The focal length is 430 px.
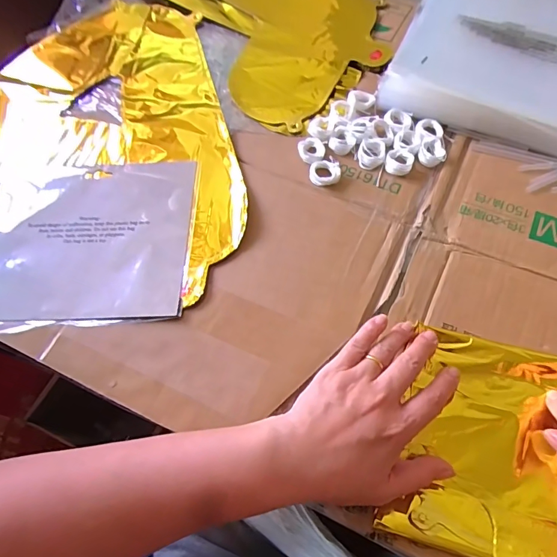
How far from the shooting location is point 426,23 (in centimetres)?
48.7

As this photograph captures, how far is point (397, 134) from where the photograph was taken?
17.27 inches

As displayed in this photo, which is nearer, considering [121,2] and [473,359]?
[473,359]

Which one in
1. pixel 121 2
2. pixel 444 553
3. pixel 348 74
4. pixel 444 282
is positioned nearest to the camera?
pixel 444 553

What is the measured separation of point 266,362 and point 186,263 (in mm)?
116

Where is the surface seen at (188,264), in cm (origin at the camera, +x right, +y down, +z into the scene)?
(-7.9, -1.1, 38.9)

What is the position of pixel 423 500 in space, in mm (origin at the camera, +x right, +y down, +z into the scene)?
(103, 157, 283)

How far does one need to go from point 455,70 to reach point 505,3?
147mm

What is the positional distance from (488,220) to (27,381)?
82.6 cm

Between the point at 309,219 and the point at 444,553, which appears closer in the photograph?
the point at 444,553

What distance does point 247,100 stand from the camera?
0.480 m

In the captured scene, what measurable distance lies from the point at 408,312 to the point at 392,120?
0.705ft

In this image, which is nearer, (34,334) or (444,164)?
(34,334)

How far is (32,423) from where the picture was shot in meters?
0.851

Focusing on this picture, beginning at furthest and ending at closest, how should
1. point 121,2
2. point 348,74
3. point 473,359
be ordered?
point 121,2
point 348,74
point 473,359

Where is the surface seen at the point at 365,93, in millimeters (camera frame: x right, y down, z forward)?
(94, -197, 465)

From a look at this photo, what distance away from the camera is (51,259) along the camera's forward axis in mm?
426

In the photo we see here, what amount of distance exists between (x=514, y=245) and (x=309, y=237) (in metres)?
0.184

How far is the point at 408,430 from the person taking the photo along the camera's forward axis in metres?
0.274

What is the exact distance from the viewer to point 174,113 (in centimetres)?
49.9

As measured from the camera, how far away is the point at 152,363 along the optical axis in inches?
14.05

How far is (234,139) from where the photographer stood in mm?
460

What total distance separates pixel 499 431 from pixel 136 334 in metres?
0.299
